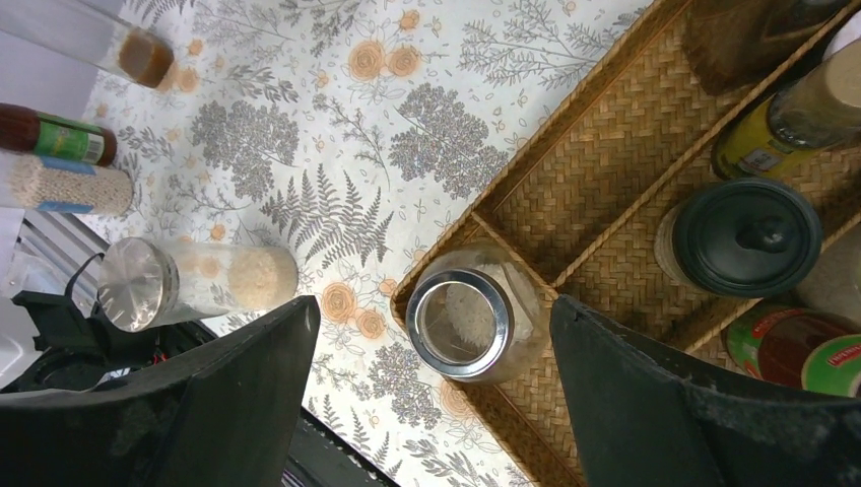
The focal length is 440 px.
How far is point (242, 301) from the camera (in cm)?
39.0
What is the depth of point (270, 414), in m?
0.11
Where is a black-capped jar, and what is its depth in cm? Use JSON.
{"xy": [739, 235], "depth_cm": 21.6}
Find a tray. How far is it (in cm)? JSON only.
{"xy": [572, 207], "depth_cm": 35.4}
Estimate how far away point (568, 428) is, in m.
0.35
